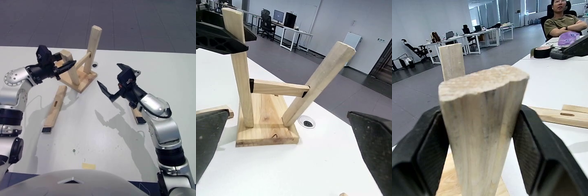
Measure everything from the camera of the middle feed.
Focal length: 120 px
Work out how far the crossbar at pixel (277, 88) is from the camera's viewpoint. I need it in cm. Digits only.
22.8
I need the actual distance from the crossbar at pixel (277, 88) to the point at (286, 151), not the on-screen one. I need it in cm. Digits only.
14.2
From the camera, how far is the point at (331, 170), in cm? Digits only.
26.6
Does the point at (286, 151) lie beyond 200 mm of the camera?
yes
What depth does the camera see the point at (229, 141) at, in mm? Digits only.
245
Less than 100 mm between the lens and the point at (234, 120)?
no
